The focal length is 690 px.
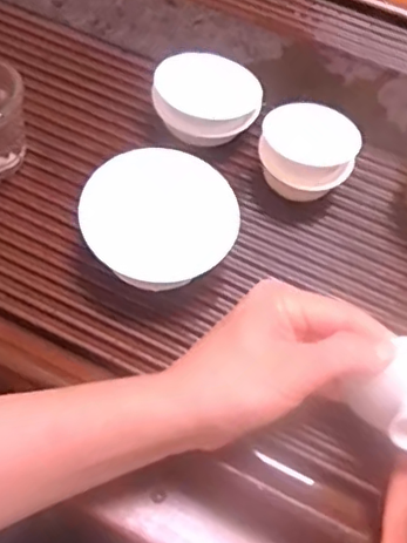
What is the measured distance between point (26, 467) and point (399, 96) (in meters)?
0.381

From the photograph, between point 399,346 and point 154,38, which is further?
point 154,38

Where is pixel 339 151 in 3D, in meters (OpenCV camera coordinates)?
(0.085, -0.075, 0.432)

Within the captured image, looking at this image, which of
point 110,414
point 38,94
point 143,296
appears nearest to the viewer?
point 110,414

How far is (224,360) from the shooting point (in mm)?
341

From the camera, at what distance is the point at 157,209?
0.394 m

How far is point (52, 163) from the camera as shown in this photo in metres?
0.460

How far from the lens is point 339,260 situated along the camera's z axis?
45.7cm

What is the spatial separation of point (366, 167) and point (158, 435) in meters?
0.258

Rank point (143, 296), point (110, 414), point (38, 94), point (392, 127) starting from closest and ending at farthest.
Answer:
point (110, 414) < point (143, 296) < point (38, 94) < point (392, 127)

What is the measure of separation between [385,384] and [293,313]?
0.182ft

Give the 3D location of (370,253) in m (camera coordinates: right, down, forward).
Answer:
(0.110, -0.012, 0.465)

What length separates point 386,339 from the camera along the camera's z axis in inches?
13.74

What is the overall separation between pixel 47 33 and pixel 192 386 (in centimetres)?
31.0

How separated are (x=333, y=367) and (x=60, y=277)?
180mm

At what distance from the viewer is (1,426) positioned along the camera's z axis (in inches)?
13.44

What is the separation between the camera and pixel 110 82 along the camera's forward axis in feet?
1.643

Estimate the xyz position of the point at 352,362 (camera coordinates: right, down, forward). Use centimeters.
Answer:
(7.0, 4.3, 33.6)

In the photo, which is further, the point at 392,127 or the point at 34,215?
the point at 392,127

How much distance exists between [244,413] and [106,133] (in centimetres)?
23.9

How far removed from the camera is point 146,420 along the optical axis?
1.106ft

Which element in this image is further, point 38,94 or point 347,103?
point 347,103

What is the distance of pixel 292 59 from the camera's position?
53.5 centimetres
